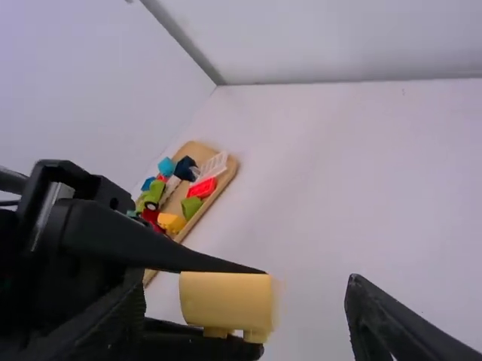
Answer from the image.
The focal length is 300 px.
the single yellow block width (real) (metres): 0.033
